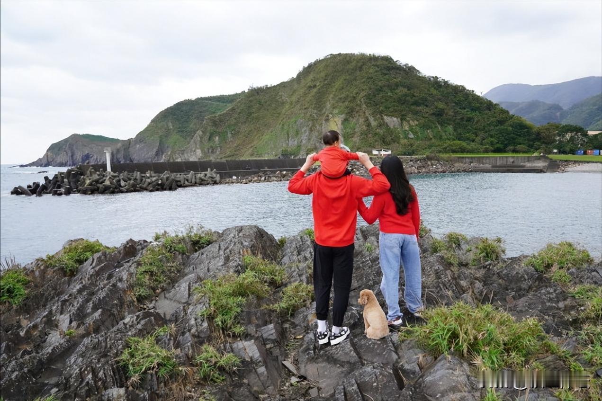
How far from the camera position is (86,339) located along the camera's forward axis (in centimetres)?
595

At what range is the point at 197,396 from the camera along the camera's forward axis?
180 inches

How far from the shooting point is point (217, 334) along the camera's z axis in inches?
226

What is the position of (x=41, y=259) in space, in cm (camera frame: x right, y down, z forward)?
(-726, 164, 1056)

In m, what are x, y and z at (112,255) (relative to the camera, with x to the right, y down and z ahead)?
(-5.00, 1.46, 10.02)

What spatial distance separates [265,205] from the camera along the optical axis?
2895 centimetres

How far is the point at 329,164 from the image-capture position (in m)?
4.70

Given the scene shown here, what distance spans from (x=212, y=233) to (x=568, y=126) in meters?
88.6

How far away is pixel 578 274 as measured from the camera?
344 inches

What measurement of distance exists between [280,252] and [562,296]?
6329mm

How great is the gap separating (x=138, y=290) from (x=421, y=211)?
17784mm

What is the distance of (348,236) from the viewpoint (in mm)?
4805

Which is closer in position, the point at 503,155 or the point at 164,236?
the point at 164,236

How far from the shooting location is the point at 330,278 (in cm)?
506

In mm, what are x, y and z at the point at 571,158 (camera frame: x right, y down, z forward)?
(44920, -7002, 62688)

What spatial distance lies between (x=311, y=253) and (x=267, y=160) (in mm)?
51983

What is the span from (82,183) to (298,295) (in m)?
45.0

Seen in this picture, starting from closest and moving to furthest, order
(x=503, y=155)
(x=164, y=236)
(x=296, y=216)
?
(x=164, y=236), (x=296, y=216), (x=503, y=155)

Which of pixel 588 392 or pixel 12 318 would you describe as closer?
pixel 588 392

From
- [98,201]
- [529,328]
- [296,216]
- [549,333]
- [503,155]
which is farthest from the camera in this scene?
[503,155]

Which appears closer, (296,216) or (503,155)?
(296,216)

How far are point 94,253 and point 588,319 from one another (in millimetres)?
11637

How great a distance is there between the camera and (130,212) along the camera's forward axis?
27.7 metres
